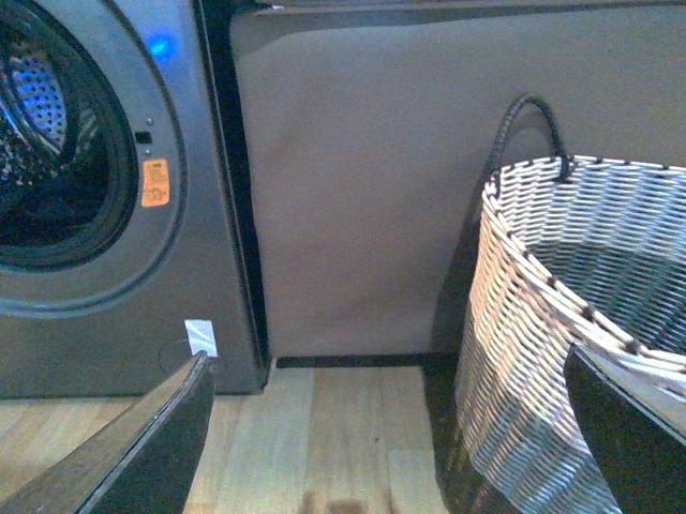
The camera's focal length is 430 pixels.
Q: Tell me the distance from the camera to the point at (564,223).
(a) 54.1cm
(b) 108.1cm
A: (a)
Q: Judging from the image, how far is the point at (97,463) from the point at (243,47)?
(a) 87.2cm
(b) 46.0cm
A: (b)
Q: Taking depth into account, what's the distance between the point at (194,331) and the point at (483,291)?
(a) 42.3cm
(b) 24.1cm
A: (a)
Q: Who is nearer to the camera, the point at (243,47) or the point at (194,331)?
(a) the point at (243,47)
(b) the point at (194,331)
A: (a)
